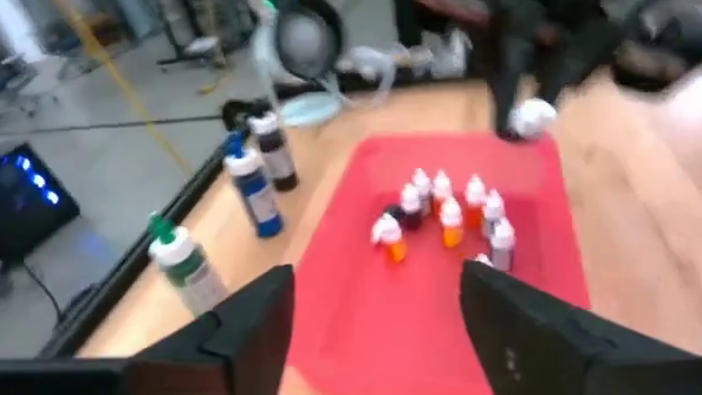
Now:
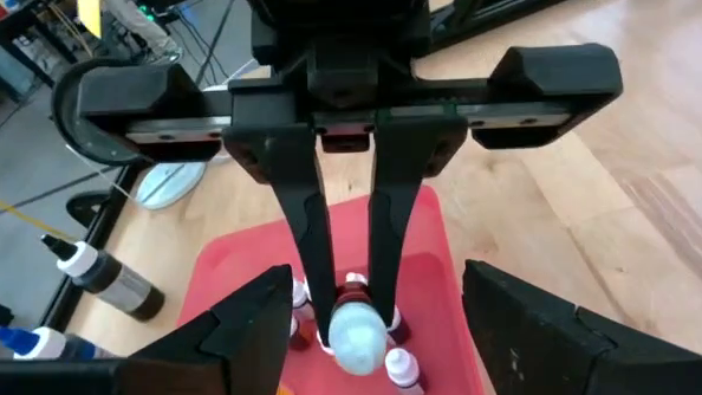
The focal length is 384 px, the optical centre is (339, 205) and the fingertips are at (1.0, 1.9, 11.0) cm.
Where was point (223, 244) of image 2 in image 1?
[378, 142]
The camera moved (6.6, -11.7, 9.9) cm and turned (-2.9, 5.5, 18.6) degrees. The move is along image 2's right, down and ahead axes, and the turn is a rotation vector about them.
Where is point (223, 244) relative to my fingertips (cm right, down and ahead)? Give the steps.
Same point in image 1: (378, 142)
Lens distortion: small
Without the rotation = (378, 142) rotated by (2.9, -5.5, -18.6) degrees = (316, 119)
Shift in y = 119 - 244 = -125 px
Pixels from centre = 119 - 205 = -86 px
Depth = (focal length × move down - pixels from centre × move ahead) / shift = (384 × (-11.7) - (-86) × 9.9) / (-125) = (-4492.8 - (-851.4)) / (-125) = -3641.4 / (-125) = 29.1 cm
Right of the camera = (x - centre x) × depth / focal length = (223 - 339) × 29.1 / 384 = -8.8 cm
Down from the camera = (y - centre y) × depth / focal length = (244 - 205) × 29.1 / 384 = 3.0 cm
Offset = (right, down, depth) - fingertips = (-8.8, 3.0, 29.1) - (1.0, 1.9, 11.0) = (-9.8, 1.1, 18.1) cm
Is that point where the fingertips would close? no
